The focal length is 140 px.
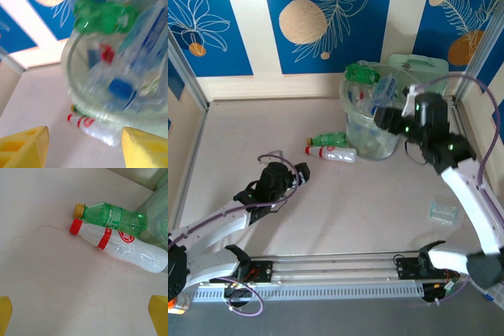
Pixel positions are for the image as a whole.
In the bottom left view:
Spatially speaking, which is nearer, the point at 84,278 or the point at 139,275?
the point at 84,278

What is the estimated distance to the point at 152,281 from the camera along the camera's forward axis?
32.4 centimetres

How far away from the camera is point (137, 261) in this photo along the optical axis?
0.906ft

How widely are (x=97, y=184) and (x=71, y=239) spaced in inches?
8.70

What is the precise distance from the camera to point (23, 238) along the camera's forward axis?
9.07 inches

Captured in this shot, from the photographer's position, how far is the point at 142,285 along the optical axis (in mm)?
306

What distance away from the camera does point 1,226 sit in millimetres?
221

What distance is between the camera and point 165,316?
79 mm

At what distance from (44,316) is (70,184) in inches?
11.89

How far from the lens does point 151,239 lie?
318mm

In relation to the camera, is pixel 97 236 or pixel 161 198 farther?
pixel 161 198

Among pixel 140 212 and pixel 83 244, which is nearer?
pixel 83 244

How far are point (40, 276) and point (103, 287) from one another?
4.60 inches

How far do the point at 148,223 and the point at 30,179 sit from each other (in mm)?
280

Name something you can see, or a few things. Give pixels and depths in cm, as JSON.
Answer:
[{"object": "yellow cap", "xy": [79, 210], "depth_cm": 27.9}, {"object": "red cap", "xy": [76, 226], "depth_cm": 26.0}]

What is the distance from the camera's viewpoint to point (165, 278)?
352 mm

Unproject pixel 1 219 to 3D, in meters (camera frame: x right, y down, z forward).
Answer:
(-0.140, -0.054, 0.226)

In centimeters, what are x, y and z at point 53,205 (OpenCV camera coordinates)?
(-6.5, -10.0, 29.1)
